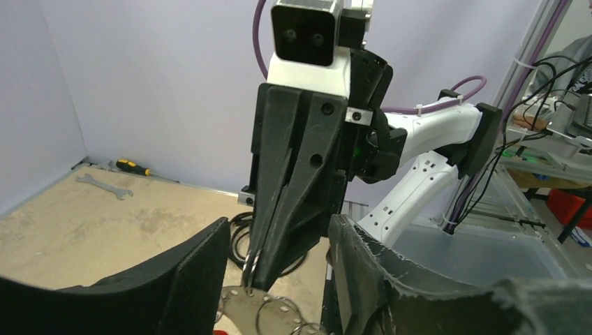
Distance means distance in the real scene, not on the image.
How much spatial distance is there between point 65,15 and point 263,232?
2.720ft

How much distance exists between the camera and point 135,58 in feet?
2.305

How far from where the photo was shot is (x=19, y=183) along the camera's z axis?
0.700 metres

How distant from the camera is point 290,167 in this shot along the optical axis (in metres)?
0.181

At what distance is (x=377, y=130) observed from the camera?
306mm

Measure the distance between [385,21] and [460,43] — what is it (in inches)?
5.99

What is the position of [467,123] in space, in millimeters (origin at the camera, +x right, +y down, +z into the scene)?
(237, -66, 423)

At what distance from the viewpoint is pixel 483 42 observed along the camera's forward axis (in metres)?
0.567

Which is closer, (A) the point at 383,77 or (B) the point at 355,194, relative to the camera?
(A) the point at 383,77

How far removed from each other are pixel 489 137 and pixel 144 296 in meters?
0.502

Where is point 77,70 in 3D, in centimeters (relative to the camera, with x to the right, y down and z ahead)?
(-56.3, -25.0, 74.7)

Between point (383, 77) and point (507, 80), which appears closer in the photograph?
point (383, 77)

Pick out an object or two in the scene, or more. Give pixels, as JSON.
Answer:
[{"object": "keyring", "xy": [234, 306]}]

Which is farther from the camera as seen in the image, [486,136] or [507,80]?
[507,80]

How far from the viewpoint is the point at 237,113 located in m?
0.733

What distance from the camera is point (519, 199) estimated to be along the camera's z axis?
930 millimetres

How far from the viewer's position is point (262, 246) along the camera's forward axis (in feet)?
0.505

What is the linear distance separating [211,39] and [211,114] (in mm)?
177
